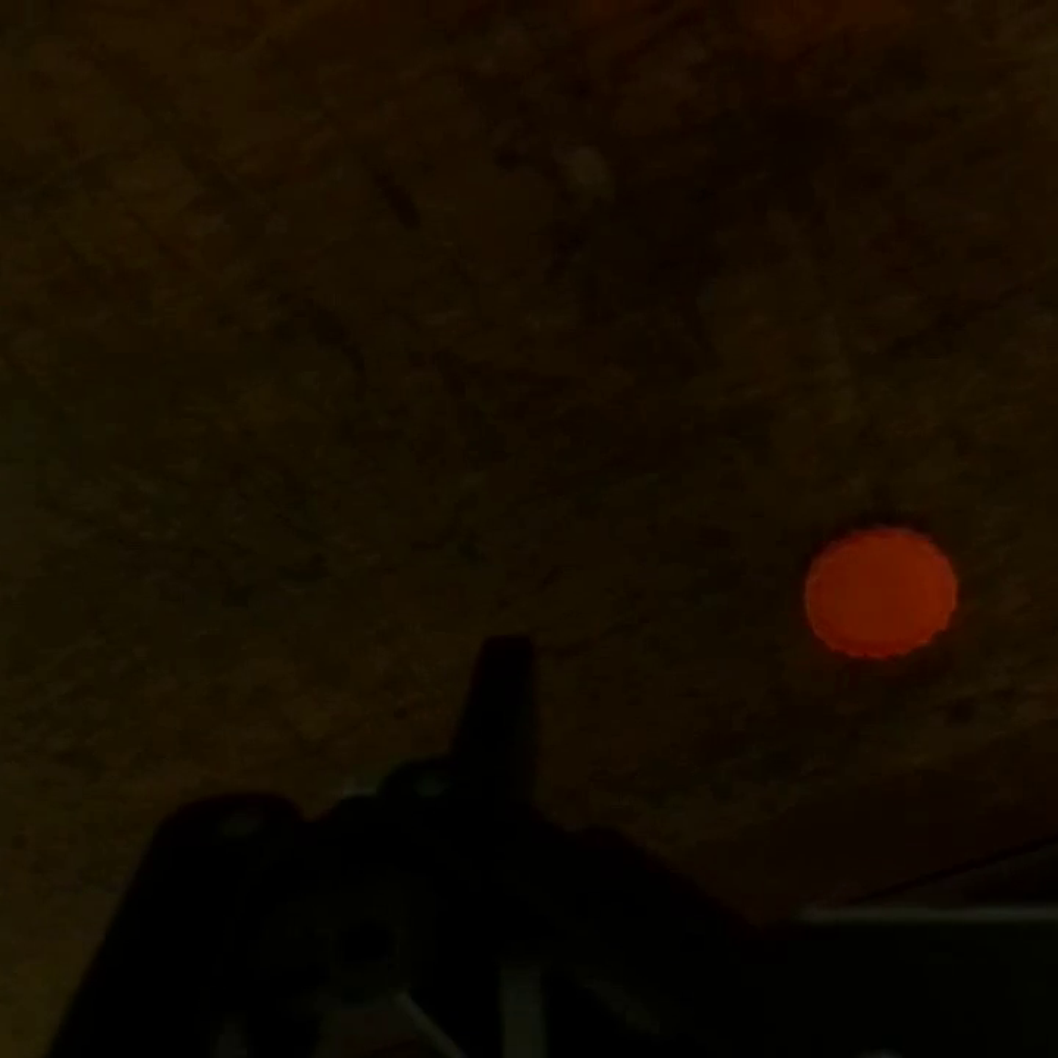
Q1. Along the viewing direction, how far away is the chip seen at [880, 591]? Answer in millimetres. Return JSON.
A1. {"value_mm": 225}

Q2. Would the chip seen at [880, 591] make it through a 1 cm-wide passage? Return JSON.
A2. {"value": false}

